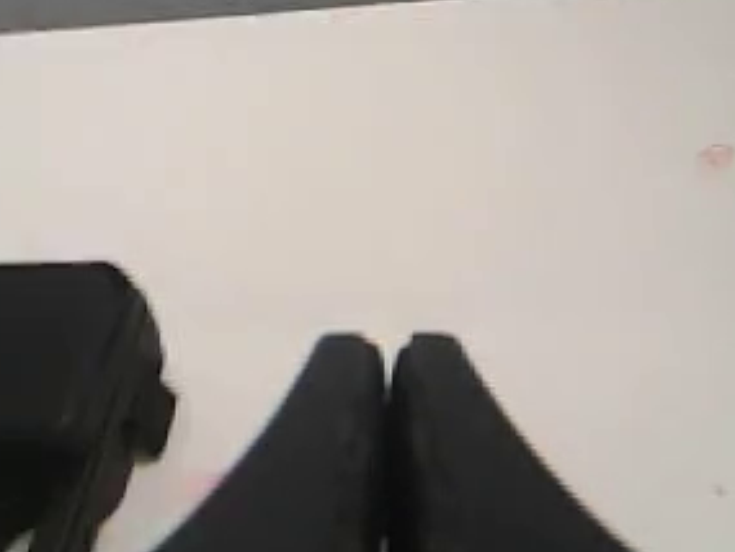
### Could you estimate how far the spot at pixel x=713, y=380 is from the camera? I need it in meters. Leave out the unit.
0.480

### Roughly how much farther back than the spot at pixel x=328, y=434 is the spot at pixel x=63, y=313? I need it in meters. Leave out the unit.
0.376

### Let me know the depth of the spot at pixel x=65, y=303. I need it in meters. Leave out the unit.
0.476

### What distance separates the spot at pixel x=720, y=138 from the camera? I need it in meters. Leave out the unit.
0.558

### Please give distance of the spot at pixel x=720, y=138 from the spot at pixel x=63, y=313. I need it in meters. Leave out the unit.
0.291

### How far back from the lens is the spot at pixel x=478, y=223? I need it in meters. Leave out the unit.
0.547

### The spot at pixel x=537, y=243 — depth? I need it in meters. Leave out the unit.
0.535

